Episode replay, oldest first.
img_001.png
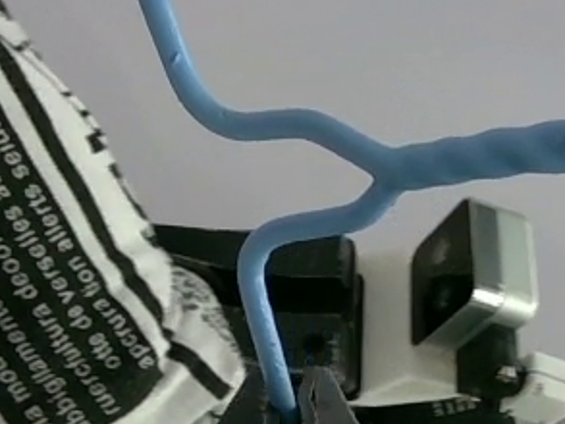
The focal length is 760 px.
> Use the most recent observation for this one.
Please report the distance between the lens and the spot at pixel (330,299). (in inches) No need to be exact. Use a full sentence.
Looking through the camera, the spot at pixel (330,299) is about 10 inches away.
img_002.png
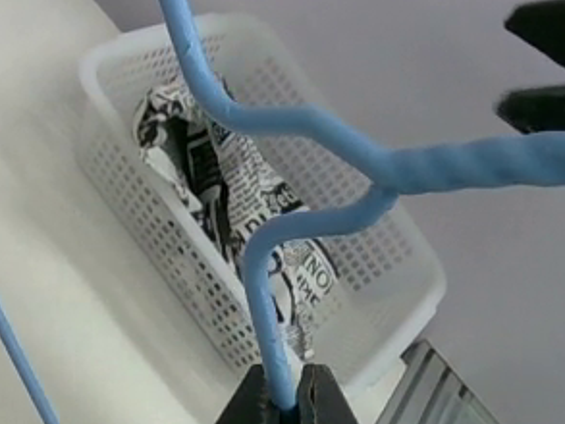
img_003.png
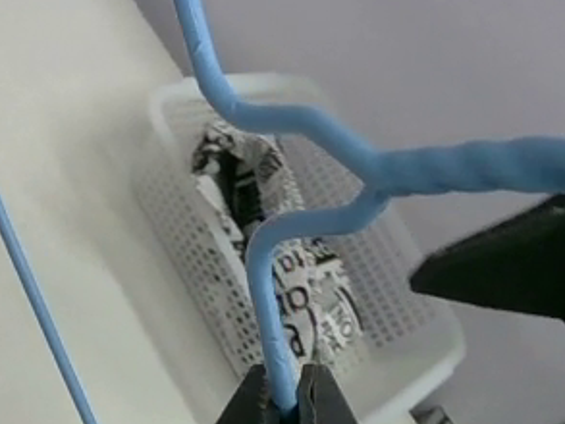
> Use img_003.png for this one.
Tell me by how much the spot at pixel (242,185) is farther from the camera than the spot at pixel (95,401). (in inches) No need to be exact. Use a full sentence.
Along the optical axis, the spot at pixel (242,185) lies beyond the spot at pixel (95,401) by 4 inches.
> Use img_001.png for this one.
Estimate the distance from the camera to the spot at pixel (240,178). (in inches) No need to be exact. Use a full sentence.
The range from the camera to the spot at pixel (240,178) is 28 inches.
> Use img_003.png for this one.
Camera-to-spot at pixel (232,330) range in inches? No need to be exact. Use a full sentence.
The z-distance from the camera to the spot at pixel (232,330) is 26 inches.
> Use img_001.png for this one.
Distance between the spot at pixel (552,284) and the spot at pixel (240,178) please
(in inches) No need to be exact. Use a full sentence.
The spot at pixel (240,178) lies at a distance from the spot at pixel (552,284) of about 13 inches.
